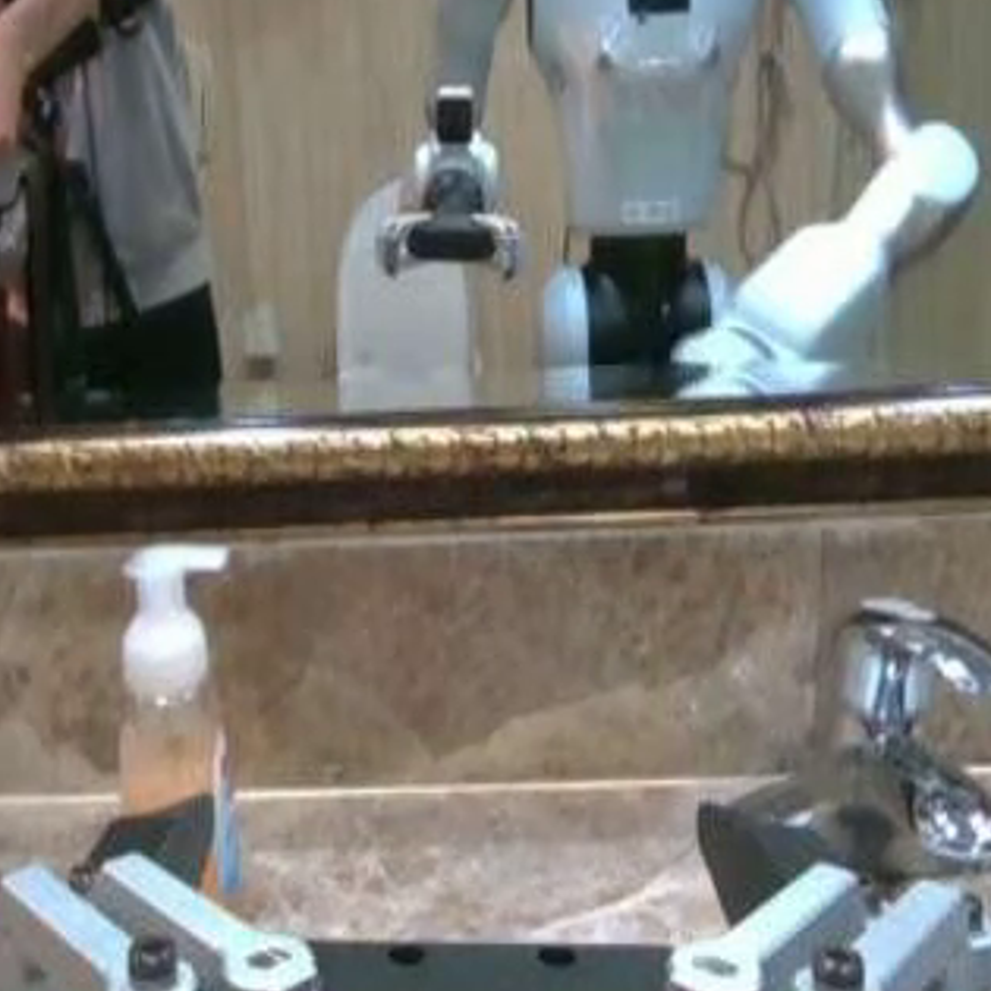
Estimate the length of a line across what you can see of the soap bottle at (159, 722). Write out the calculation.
Physical size ≈ 4.6 cm
Opposite edges: (124, 724), (221, 720)
Size in the image = √((221 - 124)² + (724 - 720)²) = 97 px
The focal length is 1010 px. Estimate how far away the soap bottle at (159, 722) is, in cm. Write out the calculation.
Distance from the camera = focal length · physical size / size in the image = 1010 · 4.6 / 97 = 47.9 cm
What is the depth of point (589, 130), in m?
1.147
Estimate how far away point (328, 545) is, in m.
0.569
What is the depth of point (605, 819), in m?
0.561
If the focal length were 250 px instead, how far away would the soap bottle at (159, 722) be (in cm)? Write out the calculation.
Distance from the camera = focal length · physical size / size in the image = 250 · 4.6 / 97 = 11.9 cm
